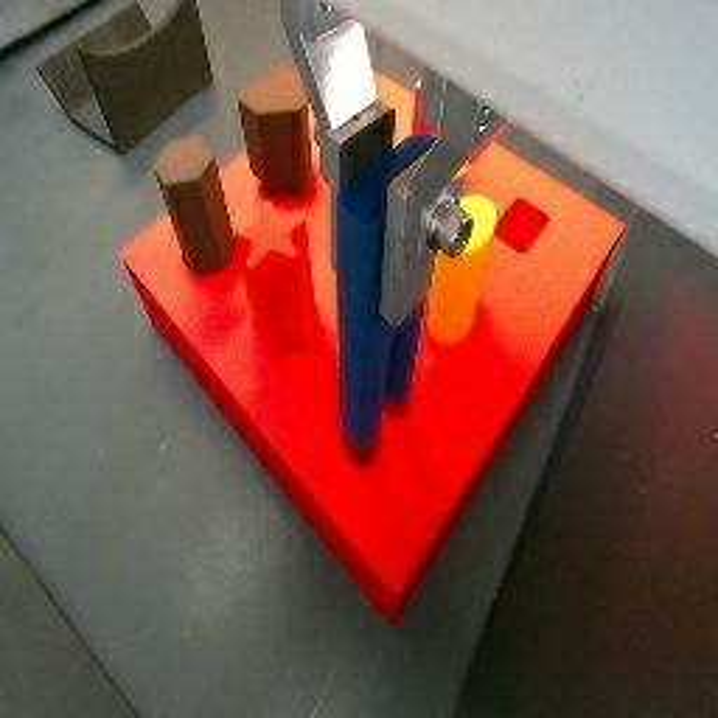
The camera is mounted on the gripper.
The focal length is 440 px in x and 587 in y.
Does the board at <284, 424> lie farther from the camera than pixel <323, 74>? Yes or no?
Yes
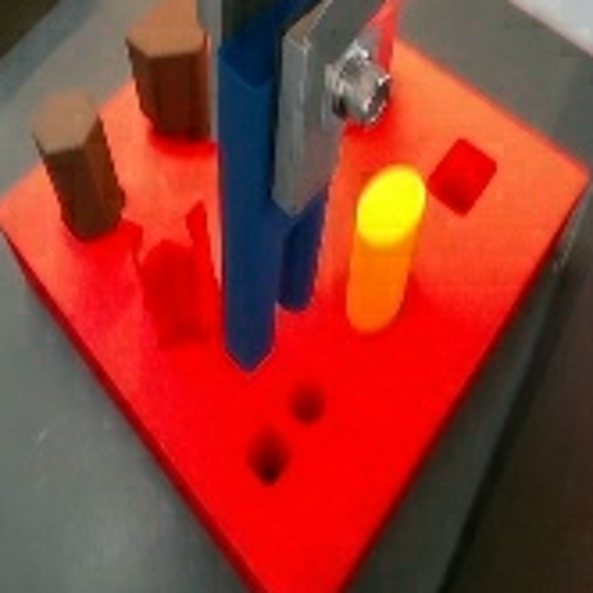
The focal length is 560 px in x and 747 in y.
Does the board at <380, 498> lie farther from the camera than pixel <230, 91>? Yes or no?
Yes
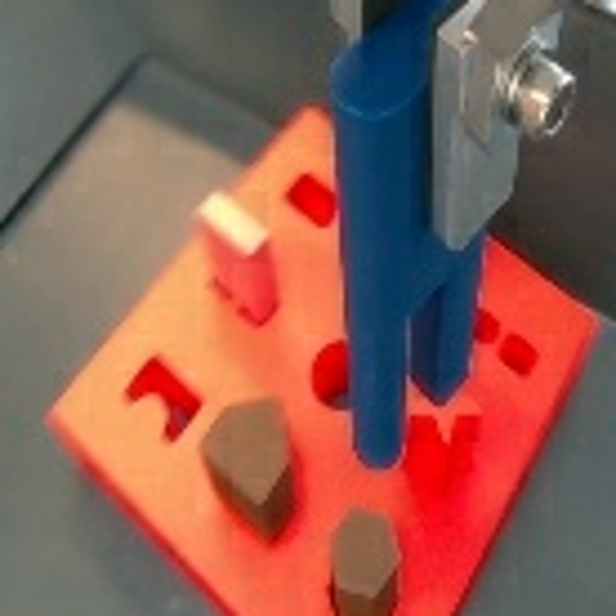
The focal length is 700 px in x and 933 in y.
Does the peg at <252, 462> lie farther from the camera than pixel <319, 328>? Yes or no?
No
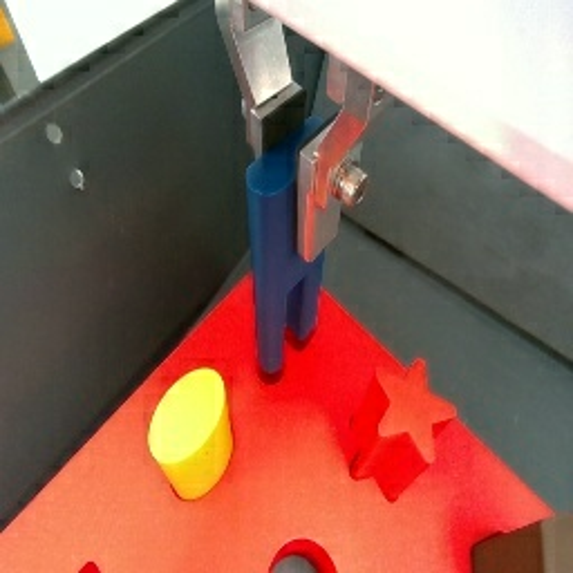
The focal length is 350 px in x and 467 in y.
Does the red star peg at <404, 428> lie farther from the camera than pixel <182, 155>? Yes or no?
No
